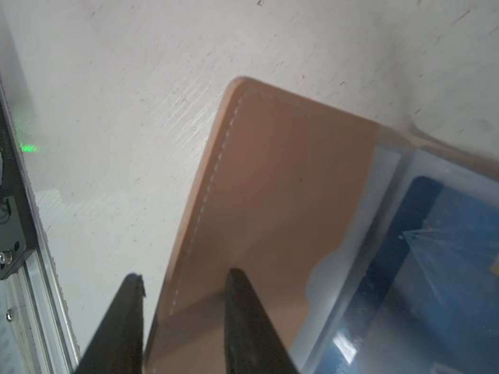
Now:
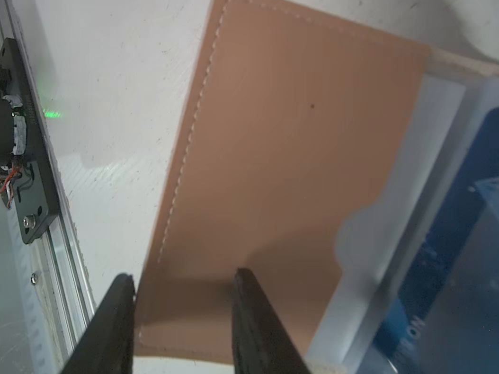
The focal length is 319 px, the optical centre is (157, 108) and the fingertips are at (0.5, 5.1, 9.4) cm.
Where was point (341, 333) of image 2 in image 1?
[303, 349]
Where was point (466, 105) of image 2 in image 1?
[400, 169]
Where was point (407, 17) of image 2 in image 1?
[337, 92]
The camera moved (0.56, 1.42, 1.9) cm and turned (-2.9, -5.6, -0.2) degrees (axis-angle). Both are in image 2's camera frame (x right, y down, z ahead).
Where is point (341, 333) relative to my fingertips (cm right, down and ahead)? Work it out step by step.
In image 1: (303, 349)
Lens distortion: small
With the camera's turn undone = (303, 349) rotated by (2.9, 5.6, 0.2) degrees = (335, 336)
Parallax in x = 335 - 341 = -6 px, too small to triangulate
Depth by eye ~ 10.2 cm
Right of the camera ~ 5.9 cm
Down from the camera ~ 6.7 cm
From the fingertips = (right, down, depth) - fingertips = (5.9, 6.7, 10.2) - (0.5, 5.1, 9.4) = (5.4, 1.6, 0.8) cm
Would the fingertips close on that exact spot? no
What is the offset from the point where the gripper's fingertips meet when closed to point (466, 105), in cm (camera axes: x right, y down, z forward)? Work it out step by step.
In image 1: (400, 169)
Lens distortion: small, but non-square pixels can throw off triangulation
Depth by eye ~ 8.6 cm
Right of the camera = (x - centre x) * depth / focal length = (466 - 157) * 8.6 / 319 = 8.3 cm
Down from the camera = (y - centre y) * depth / focal length = (105 - 108) * 8.6 / 319 = -0.1 cm
From the fingertips = (right, down, depth) - fingertips = (8.3, -0.1, 8.6) - (0.5, 5.1, 9.4) = (7.8, -5.2, -0.8) cm
Would the fingertips close on that exact spot? no
